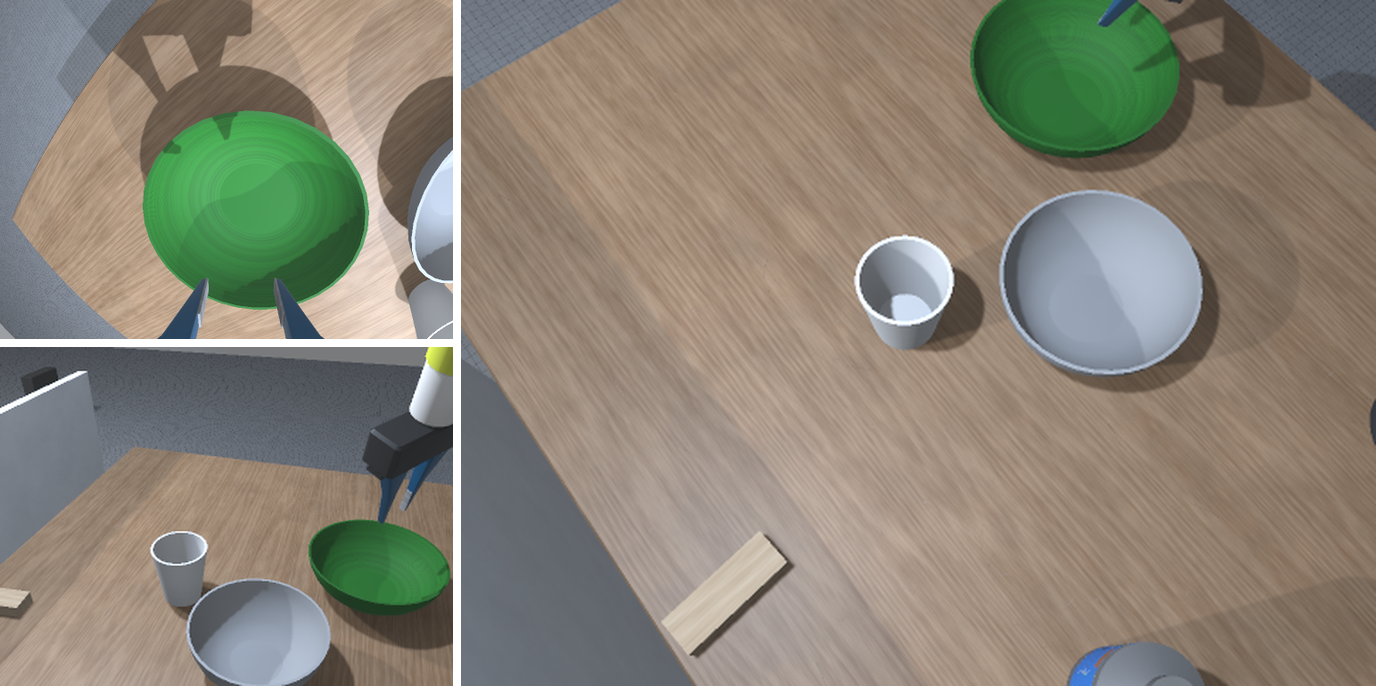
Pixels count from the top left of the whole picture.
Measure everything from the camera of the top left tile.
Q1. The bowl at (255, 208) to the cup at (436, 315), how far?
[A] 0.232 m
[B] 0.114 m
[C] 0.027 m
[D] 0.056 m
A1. A

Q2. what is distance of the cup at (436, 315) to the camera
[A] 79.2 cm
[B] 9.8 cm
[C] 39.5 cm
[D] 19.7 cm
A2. D

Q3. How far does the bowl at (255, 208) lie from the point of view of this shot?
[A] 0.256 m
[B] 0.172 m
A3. A

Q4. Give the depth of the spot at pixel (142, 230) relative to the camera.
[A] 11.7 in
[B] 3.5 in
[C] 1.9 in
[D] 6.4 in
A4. A

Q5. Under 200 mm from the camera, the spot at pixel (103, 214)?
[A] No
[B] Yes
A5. A

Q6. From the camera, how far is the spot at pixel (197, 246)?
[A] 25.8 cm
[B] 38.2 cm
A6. A

